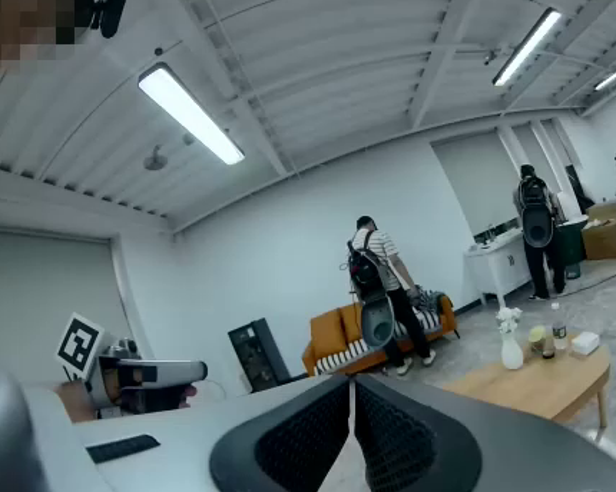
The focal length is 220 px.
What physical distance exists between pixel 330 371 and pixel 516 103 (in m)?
4.99

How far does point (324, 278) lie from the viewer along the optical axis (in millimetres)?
2773

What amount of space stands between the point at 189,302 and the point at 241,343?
1.07 m

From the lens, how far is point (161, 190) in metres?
2.51

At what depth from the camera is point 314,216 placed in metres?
2.91

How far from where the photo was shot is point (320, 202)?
292.2cm

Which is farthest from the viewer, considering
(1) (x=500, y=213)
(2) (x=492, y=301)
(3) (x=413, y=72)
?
(1) (x=500, y=213)

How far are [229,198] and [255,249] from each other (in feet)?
2.68

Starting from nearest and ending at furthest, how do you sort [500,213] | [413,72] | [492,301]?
[413,72]
[492,301]
[500,213]

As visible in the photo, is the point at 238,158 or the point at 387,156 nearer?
the point at 238,158

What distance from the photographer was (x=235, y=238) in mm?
3081

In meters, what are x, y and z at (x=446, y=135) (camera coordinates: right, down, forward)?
(2.017, -1.776, 2.743)

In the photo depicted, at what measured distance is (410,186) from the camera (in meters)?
2.73

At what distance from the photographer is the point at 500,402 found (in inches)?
19.01

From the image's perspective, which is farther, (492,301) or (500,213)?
(500,213)

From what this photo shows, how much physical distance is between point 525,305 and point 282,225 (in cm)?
316.8

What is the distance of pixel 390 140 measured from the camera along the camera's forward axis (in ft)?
9.42

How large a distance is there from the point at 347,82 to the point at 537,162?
143.57 inches

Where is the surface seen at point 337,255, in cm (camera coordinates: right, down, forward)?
(37.4, 11.8, 278.1)

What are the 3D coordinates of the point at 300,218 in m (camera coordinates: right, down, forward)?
(-0.109, -0.374, 2.943)

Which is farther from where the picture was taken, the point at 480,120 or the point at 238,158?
the point at 480,120

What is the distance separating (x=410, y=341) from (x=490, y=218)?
2.31 metres

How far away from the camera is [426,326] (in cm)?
185.8
